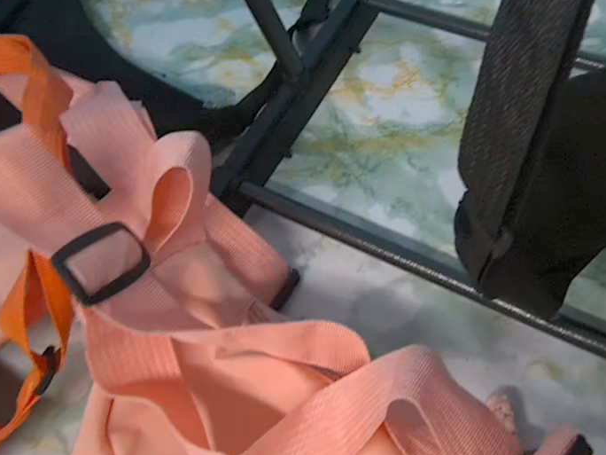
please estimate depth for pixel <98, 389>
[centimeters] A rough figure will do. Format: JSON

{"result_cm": 35}

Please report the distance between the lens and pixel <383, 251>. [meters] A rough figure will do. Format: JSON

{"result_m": 0.38}

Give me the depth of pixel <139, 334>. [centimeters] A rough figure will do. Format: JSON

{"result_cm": 33}

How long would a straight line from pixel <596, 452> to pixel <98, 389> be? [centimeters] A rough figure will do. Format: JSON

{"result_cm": 26}

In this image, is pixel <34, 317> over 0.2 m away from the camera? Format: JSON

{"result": true}

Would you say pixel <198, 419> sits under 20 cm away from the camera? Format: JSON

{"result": false}

